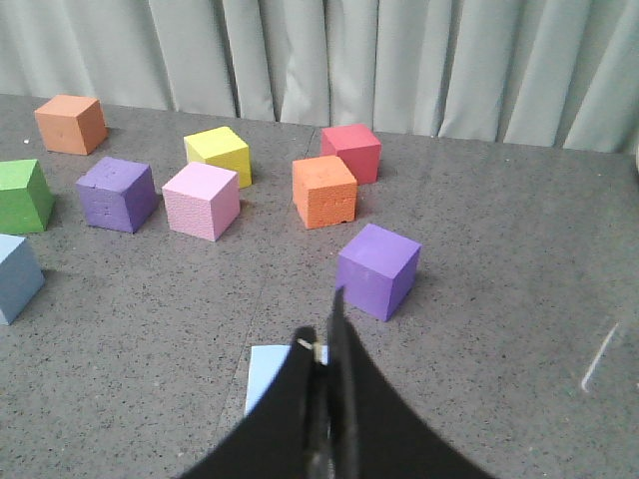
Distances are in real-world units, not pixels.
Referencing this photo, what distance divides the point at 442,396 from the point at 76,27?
73.9 centimetres

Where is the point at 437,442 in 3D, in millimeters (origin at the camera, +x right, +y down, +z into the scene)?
(17, 30, 69)

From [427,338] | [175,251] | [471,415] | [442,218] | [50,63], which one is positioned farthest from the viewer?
[50,63]

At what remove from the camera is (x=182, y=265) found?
0.533 metres

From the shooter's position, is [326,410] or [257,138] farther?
[257,138]

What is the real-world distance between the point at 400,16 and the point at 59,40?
1.749 feet

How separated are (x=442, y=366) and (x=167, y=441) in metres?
0.240

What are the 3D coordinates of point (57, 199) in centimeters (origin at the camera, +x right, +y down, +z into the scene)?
(-32.3, -3.6, 61.9)

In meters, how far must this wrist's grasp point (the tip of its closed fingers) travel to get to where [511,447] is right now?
0.340

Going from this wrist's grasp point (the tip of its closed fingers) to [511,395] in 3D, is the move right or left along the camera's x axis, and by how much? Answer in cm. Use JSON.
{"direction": "right", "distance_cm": 16.4}

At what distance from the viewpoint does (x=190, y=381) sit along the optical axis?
424mm

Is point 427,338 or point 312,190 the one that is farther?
point 312,190

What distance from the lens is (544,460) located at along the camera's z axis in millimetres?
381

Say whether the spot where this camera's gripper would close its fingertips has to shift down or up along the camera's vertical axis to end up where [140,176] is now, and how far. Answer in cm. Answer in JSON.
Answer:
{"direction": "up", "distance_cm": 9.1}

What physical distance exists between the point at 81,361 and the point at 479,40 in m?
0.619

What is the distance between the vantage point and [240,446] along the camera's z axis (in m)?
0.069

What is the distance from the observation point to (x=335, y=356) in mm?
96

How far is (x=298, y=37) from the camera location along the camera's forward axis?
28.03 inches

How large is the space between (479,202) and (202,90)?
45.8 cm

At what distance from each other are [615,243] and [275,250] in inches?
15.82

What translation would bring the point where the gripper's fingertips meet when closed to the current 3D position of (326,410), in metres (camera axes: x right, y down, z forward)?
(-0.001, 0.005, -0.015)

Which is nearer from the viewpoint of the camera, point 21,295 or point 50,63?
point 21,295

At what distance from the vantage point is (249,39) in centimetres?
72.1

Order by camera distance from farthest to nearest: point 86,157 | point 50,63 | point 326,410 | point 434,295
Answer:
point 50,63 > point 86,157 > point 434,295 > point 326,410

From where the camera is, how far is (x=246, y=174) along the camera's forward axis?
642 mm

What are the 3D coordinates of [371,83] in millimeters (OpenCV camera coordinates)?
(84, -219, 745)

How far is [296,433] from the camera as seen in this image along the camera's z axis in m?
0.072
